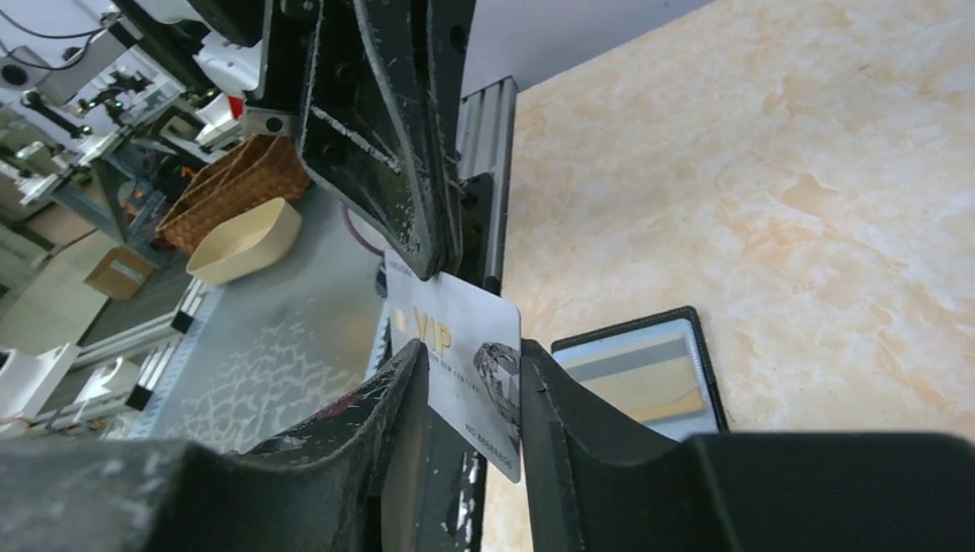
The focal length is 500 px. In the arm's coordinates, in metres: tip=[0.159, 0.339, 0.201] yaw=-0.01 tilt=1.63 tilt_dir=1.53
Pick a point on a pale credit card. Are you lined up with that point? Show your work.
Pale credit card: pixel (445, 311)
Where the gripper would land if lowered vertically: (474, 347)
Gap right in the picture ≈ -0.007 m
Gap up in the picture ≈ 0.012 m
Picture right, in the arm's axes = (cos(yaw), sin(yaw)) = (cos(-0.01), sin(-0.01)) = (1.000, -0.010)
Picture up, in the arm's axes = (-sin(yaw), cos(yaw)) = (0.010, 1.000)
Move = gap right × picture right + gap up × picture up = -0.007 × (1.000, -0.010) + 0.012 × (0.010, 1.000) = (-0.007, 0.012) m
New position = tip + move = (0.159, 0.339) + (-0.007, 0.012) = (0.152, 0.351) m
Length of the move = √((-0.007)² + 0.012²) = 0.014 m
Lined up (within 0.02 m)? 0.014 < 0.02, so yes
